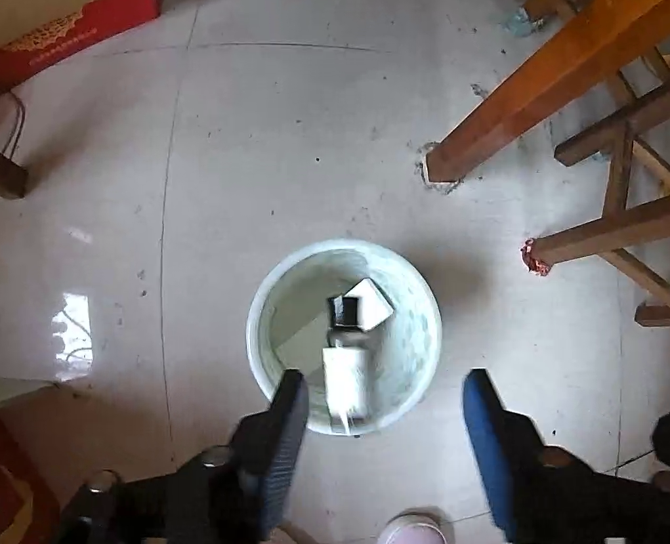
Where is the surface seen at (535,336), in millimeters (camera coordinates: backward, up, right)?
(-555, -99, 303)

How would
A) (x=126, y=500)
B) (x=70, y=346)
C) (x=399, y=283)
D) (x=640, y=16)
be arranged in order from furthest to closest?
1. (x=70, y=346)
2. (x=399, y=283)
3. (x=640, y=16)
4. (x=126, y=500)

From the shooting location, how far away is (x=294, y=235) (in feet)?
1.681

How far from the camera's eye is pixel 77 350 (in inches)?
17.56

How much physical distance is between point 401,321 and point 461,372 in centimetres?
17.8

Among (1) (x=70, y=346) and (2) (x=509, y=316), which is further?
(2) (x=509, y=316)

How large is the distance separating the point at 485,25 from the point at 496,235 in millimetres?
415

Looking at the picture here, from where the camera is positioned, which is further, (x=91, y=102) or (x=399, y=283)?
(x=91, y=102)

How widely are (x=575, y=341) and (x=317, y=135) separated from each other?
517 millimetres

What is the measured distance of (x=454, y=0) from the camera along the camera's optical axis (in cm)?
61.1

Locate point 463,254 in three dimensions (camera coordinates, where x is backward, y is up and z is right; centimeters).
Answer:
(-55.0, 2.6, 18.1)

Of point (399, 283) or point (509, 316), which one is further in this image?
point (509, 316)

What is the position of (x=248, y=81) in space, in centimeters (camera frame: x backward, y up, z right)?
(-52.5, 27.1, -13.0)

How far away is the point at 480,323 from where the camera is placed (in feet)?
1.777

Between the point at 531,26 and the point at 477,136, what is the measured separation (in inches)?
17.18

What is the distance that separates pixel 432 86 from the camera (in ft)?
1.888

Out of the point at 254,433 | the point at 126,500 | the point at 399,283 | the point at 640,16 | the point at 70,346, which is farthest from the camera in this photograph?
the point at 70,346

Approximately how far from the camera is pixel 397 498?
495 mm

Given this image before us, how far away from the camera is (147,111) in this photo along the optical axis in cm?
49.5

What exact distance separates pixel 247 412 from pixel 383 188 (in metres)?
0.344

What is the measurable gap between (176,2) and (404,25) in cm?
38.6

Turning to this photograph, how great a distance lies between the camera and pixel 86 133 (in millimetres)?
476

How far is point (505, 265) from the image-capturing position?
560 millimetres
